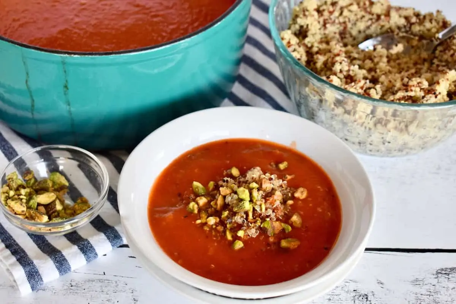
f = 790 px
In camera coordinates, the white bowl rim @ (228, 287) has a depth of 653mm.
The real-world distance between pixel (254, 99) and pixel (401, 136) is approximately 184mm.
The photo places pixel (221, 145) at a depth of 789mm.
